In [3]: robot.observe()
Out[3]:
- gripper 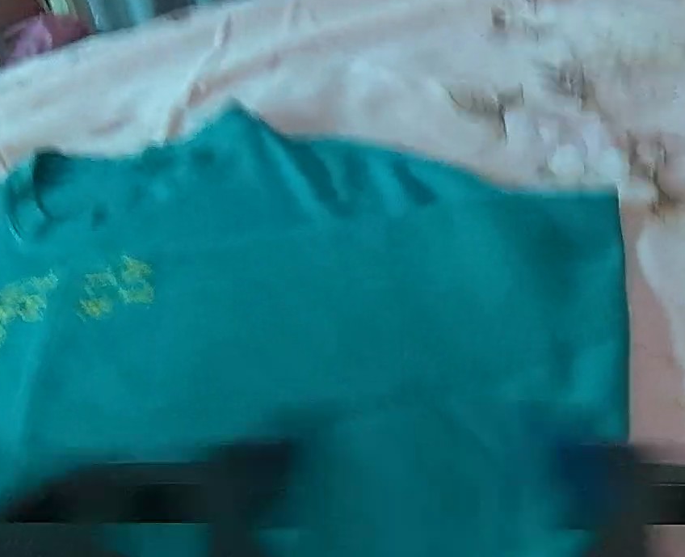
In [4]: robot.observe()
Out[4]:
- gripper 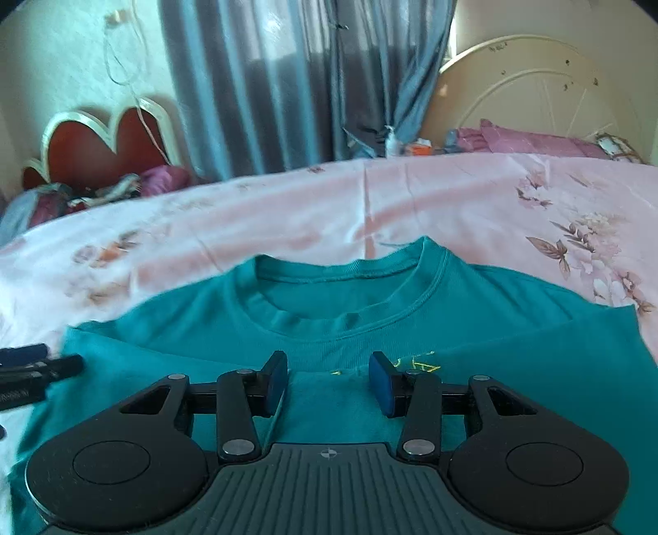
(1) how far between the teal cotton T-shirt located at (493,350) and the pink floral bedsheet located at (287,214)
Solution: Straight line: 254mm.
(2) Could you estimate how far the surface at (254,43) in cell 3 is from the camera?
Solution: Somewhere near 431mm.
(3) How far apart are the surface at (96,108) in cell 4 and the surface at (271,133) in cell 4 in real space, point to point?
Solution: Approximately 1098mm.
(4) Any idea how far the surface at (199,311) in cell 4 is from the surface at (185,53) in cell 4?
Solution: I get 1421mm.
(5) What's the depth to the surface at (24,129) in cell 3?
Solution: The depth is 424mm.
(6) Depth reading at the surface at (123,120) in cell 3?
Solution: It's roughly 399mm from the lens.
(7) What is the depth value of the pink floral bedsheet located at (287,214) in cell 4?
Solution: 337mm, roughly.
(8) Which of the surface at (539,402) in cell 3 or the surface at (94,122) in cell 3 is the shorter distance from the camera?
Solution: Looks like the surface at (539,402) in cell 3.
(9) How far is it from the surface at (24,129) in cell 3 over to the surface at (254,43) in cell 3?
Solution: About 198mm apart.
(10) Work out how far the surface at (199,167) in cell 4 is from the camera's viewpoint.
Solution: Estimated at 1395mm.
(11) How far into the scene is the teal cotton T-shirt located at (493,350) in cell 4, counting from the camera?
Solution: The teal cotton T-shirt located at (493,350) in cell 4 sits about 181mm away.
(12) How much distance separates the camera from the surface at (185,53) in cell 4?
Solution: 988mm.
